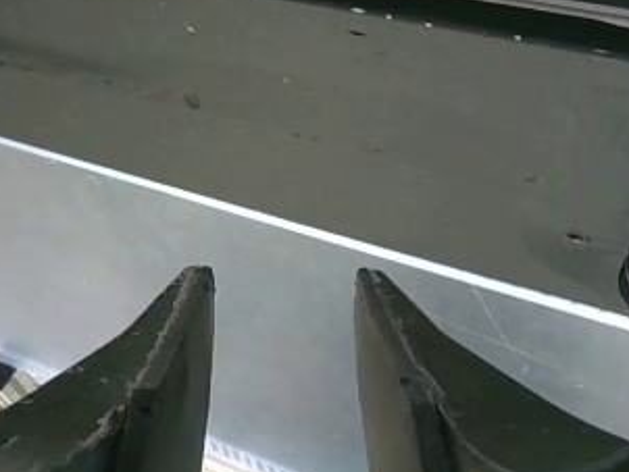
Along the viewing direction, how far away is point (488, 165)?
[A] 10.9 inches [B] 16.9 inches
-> A
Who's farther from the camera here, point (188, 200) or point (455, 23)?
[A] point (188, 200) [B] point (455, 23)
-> A
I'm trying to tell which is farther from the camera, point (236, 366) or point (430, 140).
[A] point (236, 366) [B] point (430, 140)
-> A
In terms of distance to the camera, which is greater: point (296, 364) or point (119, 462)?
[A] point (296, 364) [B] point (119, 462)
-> A
